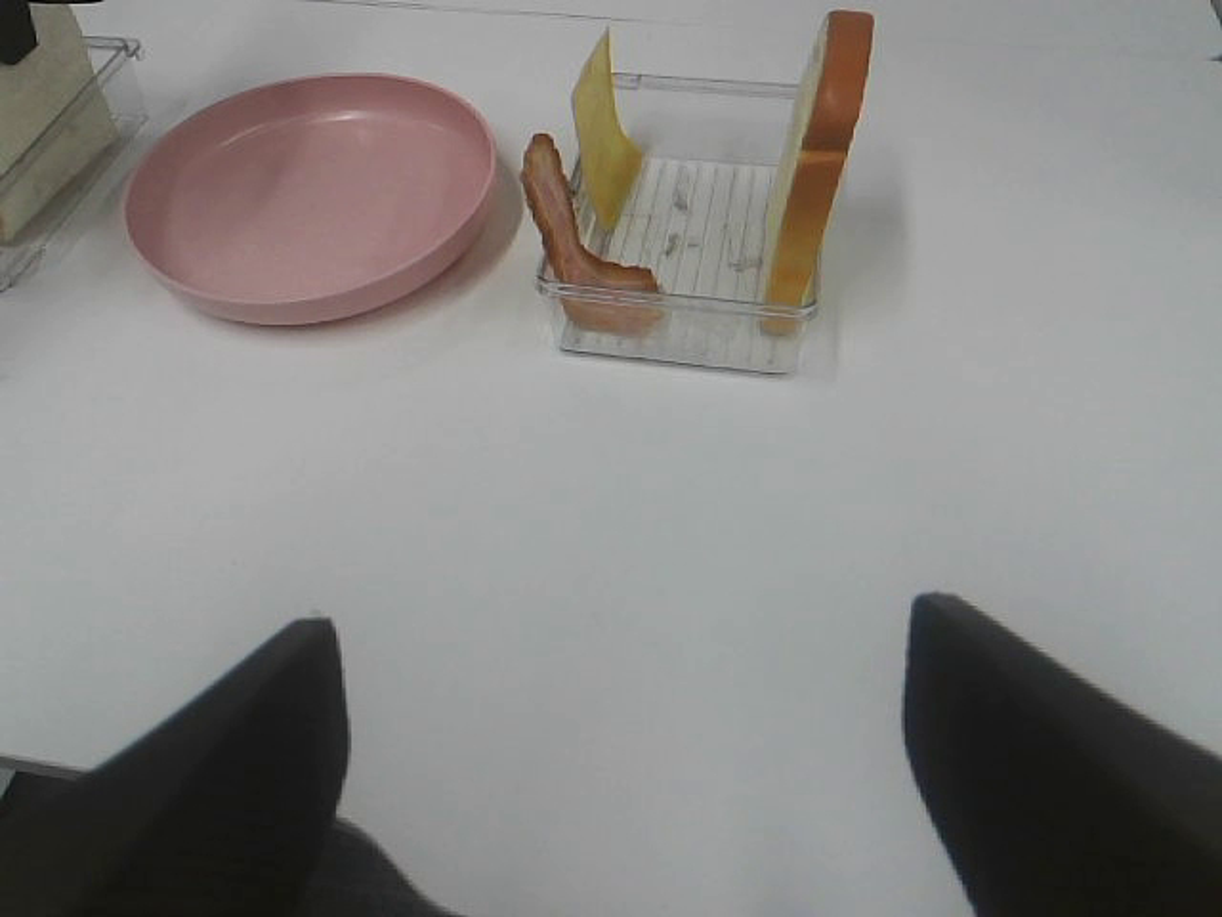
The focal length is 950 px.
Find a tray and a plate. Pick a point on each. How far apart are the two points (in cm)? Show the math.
Tray: at (711, 134), depth ≈ 57.1 cm
Plate: at (312, 199), depth ≈ 55.8 cm
Offset across the image ≈ 23.7 cm
Depth offset = 57.1 − 55.8 = 1.3 cm
Straight-line distance = √(offset across the image² + depth offset²) = √(23.7² + 1.3²) = 23.7 cm
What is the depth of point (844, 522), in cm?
41.3
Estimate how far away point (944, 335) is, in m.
0.483
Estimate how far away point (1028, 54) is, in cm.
64.6
